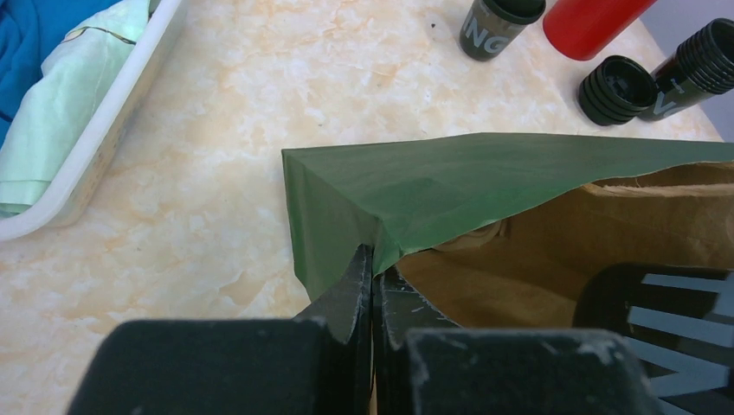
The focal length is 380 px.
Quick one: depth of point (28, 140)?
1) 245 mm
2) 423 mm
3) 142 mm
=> 1
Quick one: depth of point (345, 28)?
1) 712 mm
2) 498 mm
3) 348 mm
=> 2
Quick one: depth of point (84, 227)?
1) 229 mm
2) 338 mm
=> 2
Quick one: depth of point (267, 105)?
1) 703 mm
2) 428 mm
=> 2
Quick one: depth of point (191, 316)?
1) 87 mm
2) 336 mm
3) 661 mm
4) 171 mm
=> 2
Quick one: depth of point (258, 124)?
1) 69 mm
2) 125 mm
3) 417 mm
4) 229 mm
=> 3
